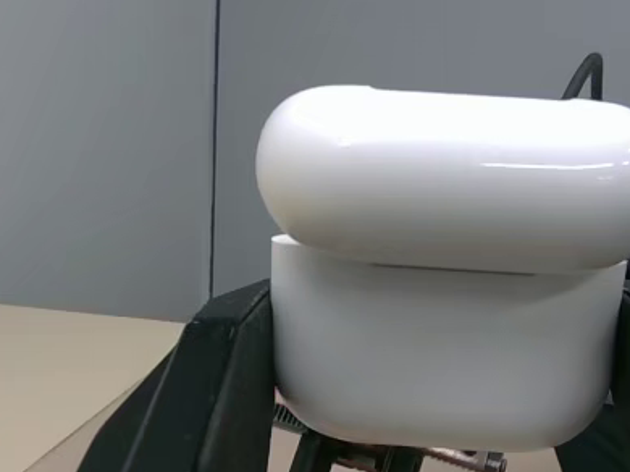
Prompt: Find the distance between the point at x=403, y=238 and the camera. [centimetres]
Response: 7.6cm

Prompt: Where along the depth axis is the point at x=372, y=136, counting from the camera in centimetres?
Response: 7.5cm

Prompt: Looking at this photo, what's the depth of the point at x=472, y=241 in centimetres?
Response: 7.5cm

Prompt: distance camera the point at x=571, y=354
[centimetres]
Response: 8.4cm

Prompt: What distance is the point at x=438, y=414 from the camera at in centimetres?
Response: 8.9cm

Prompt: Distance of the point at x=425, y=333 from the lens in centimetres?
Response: 8.6cm

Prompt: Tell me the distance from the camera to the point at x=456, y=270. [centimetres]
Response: 8.3cm

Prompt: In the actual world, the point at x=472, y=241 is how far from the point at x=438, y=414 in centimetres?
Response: 2.8cm

